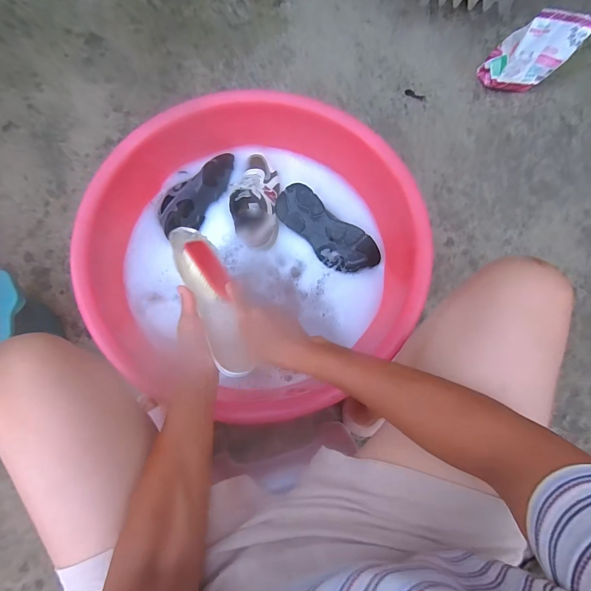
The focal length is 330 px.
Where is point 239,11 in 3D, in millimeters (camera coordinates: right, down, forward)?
(-186, -913, 1094)

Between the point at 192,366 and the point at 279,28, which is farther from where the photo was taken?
the point at 279,28

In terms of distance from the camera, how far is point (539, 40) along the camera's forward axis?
911 millimetres

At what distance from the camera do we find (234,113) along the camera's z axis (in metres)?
0.781

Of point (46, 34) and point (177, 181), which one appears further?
point (46, 34)

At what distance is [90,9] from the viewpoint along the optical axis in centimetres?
104.3

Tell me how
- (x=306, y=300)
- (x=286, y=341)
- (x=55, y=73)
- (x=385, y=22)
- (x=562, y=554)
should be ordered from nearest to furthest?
(x=562, y=554) → (x=286, y=341) → (x=306, y=300) → (x=55, y=73) → (x=385, y=22)

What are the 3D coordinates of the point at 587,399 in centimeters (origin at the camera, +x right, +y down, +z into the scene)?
(68.9, 25.0, 82.2)

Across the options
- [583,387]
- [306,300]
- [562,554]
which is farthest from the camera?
[583,387]

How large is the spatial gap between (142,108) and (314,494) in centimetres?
105.9

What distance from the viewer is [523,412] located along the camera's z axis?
1.146 feet

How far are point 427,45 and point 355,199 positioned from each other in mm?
658

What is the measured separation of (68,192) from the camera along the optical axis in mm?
866

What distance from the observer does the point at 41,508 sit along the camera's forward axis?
293mm

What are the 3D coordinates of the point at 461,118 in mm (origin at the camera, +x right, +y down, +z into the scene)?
(491, -527, 1042)

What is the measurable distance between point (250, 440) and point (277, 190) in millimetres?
580

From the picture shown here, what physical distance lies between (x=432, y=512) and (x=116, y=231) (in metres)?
0.719

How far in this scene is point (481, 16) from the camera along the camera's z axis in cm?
108.1

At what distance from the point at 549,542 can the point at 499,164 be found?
103.9cm

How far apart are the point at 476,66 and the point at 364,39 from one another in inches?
13.78

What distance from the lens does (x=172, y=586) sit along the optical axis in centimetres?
26.4

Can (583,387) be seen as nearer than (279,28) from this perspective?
Yes

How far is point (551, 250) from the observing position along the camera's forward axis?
940 millimetres
